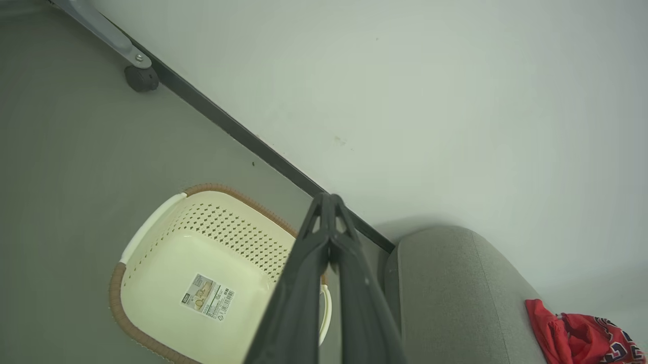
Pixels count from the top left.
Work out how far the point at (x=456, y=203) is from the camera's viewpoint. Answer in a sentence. By my estimate, the point at (x=456, y=203) is 69.4 centimeters from the camera.
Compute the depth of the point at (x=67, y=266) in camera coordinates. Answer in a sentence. By my estimate, the point at (x=67, y=266) is 33.1 centimeters from the camera.
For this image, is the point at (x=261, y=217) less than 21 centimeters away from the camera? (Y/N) N
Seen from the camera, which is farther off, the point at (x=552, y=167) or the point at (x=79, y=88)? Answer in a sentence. Between the point at (x=79, y=88) and the point at (x=552, y=167), the one that lies farther from the camera is the point at (x=552, y=167).
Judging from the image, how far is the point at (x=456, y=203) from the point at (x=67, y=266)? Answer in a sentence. A string stretched from the point at (x=456, y=203) to the point at (x=67, y=266) would measure 82.8 centimeters.
